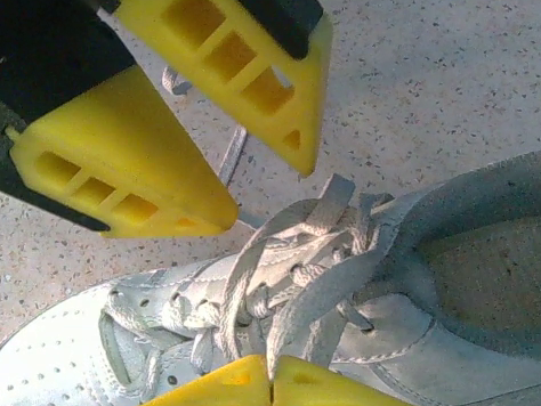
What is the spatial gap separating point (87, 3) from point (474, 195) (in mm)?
135

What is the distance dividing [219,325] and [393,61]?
0.203m

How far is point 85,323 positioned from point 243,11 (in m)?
0.132

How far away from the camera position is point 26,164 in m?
0.112

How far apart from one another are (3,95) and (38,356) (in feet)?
0.383

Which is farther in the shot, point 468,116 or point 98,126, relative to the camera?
point 468,116

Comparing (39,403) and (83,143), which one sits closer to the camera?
(83,143)

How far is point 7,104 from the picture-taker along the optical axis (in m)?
0.103

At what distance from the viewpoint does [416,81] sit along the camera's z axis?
0.266 m

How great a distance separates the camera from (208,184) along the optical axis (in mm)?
143

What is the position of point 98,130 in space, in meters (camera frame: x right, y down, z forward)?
(-0.046, -0.019, 0.119)

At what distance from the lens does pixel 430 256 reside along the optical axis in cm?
19.8

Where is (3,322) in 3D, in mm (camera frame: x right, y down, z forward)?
(-150, 67, 246)

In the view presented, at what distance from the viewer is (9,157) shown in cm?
11.1

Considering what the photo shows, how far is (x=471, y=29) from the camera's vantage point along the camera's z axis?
27.4cm

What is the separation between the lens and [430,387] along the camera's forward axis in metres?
0.128

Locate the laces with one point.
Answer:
(293,311)

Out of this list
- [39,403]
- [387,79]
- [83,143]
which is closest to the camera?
[83,143]
